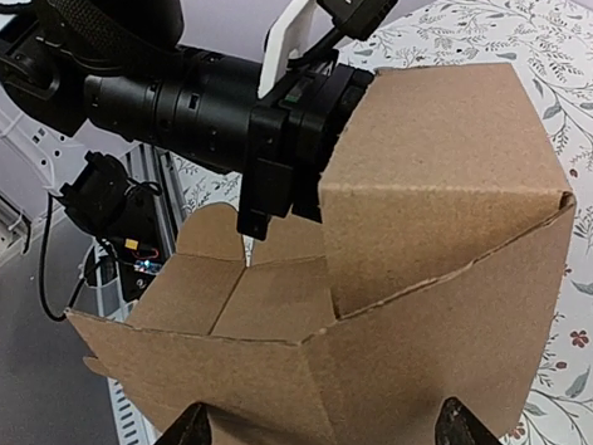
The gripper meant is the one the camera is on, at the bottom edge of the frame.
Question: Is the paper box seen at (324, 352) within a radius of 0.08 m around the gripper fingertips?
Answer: Yes

